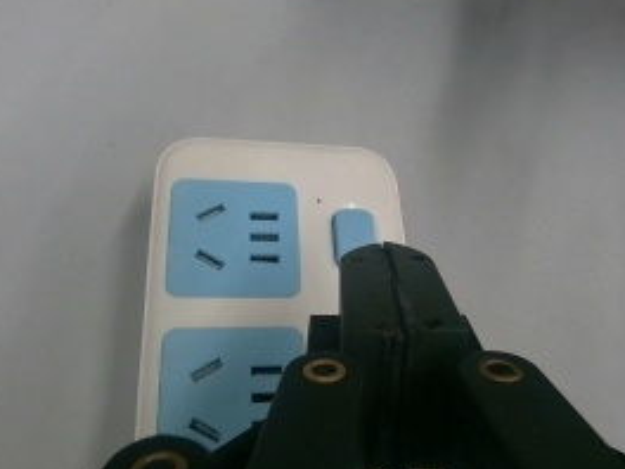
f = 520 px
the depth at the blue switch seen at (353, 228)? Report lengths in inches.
approximately 5.7 in
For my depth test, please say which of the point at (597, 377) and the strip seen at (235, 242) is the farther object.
the point at (597, 377)
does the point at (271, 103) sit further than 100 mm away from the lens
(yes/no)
yes
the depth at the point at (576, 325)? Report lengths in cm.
approximately 17.7 cm
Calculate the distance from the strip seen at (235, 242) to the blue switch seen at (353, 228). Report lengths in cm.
approximately 3.3 cm
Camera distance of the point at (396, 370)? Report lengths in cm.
approximately 7.4 cm
